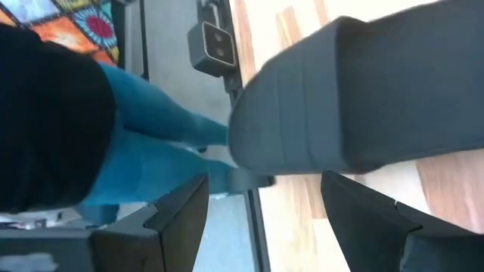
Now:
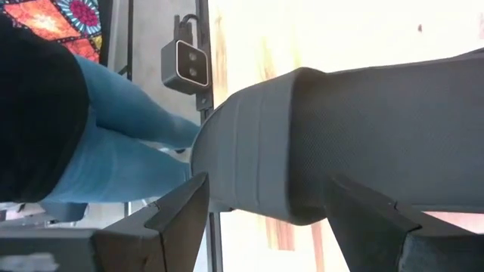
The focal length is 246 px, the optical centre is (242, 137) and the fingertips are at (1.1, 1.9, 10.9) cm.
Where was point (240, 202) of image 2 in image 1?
[291, 168]
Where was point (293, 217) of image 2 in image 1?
[352, 168]
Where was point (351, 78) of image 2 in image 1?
[395, 23]
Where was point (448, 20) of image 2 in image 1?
out of view
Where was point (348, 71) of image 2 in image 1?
[389, 16]
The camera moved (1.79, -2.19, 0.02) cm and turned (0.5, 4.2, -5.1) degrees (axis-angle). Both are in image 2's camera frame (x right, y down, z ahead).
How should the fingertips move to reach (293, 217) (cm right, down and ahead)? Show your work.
Match in image 1: (352, 168)
Lens distortion: small
With the camera's turn undone = (352, 168) rotated by (-0.5, -4.2, 5.1) degrees = (328, 178)
Parallax in y = 178 - 217 = -39 px
Pixels from centre = 178 - 137 = 41 px
Depth = (focal length · move down - pixels from centre · move ahead) / parallax = (246 · (-2.19) - 41 · 0.02) / (-39) = (-538.74 - 0.82) / (-39) = -539.56 / (-39) = 13.8 cm
Right of the camera = (x - centre x) · depth / focal length = (293 - 242) · 13.8 / 246 = 2.9 cm
Down from the camera = (y - centre y) · depth / focal length = (217 - 137) · 13.8 / 246 = 4.5 cm
Offset = (right, down, depth) - fingertips = (2.9, 4.5, 13.8) - (1.1, 1.9, 10.9) = (1.8, 2.6, 2.9) cm
Between the fingers? no
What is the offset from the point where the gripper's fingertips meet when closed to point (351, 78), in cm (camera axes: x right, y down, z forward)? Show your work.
Match in image 1: (395, 23)
Lens distortion: small
With the camera's turn undone = (395, 23) rotated by (-0.5, -4.2, 5.1) degrees = (379, 43)
Parallax in y = 43 - 78 = -35 px
Pixels from centre = 43 - 137 = -94 px
Depth = (focal length · move down - pixels from centre · move ahead) / parallax = (246 · (-2.19) - (-94) · 0.02) / (-35) = (-538.74 - (-1.88)) / (-35) = -536.86 / (-35) = 15.3 cm
Right of the camera = (x - centre x) · depth / focal length = (351 - 242) · 15.3 / 246 = 6.8 cm
Down from the camera = (y - centre y) · depth / focal length = (78 - 137) · 15.3 / 246 = -3.7 cm
Offset = (right, down, depth) - fingertips = (6.8, -3.7, 15.3) - (1.1, 1.9, 10.9) = (5.7, -5.6, 4.4) cm
Between the fingers? no
